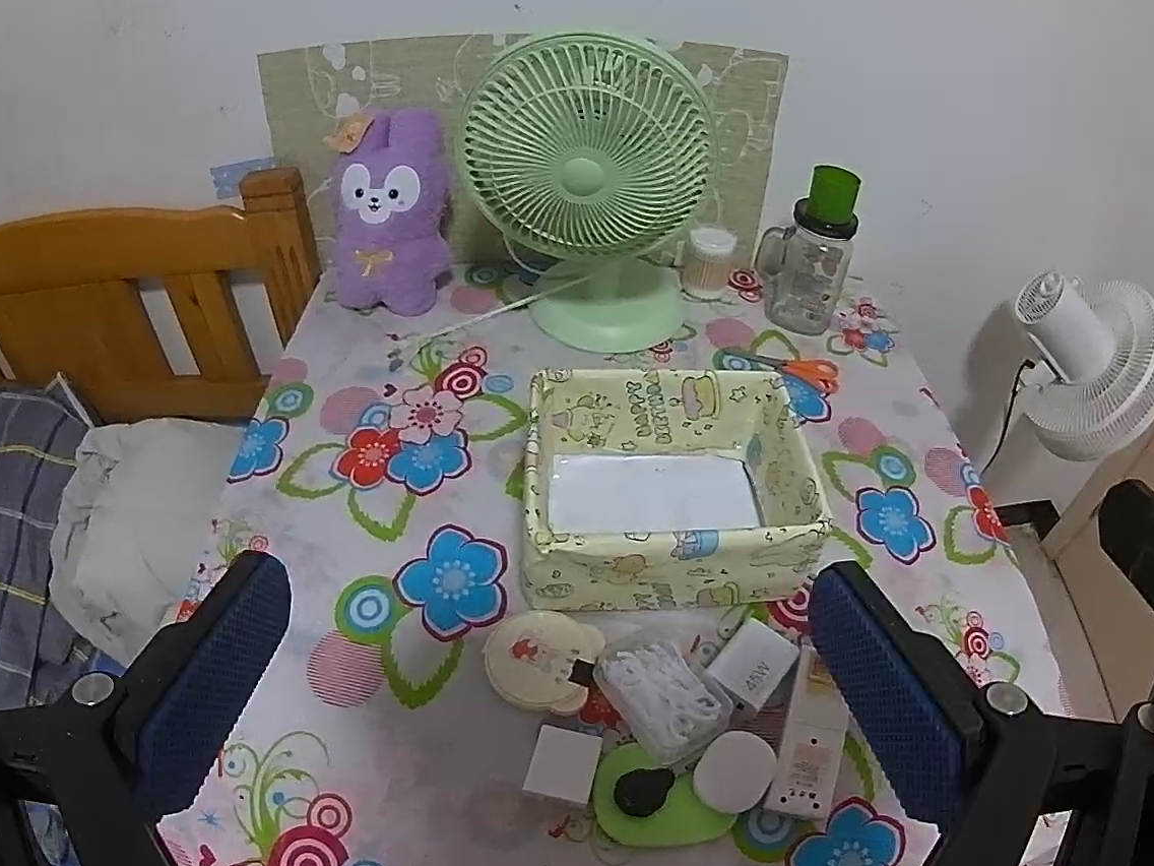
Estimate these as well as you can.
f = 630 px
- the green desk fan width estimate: 0.206m
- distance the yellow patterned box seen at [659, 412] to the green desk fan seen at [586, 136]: 0.221m
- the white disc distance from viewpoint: 0.309m
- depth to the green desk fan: 0.448m
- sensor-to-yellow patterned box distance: 0.488m
